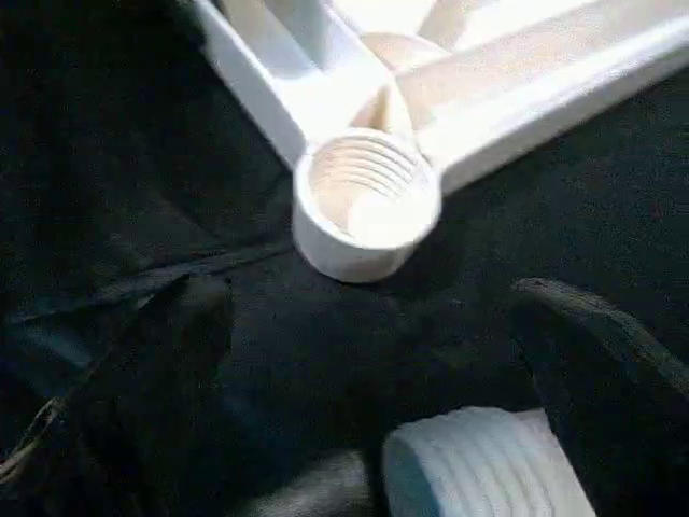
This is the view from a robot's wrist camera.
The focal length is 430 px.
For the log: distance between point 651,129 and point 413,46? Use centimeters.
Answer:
Going straight from point 651,129 to point 413,46 covers 15.4 cm.
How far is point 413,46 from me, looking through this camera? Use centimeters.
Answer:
Point 413,46 has a depth from the camera of 23.8 cm.
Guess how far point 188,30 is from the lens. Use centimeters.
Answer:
The distance from the camera to point 188,30 is 21.9 cm.
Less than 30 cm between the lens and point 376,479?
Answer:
Yes
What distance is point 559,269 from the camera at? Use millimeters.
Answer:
From the viewpoint of this photo, point 559,269 is 195 mm away.
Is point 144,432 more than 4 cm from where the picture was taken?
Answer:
Yes
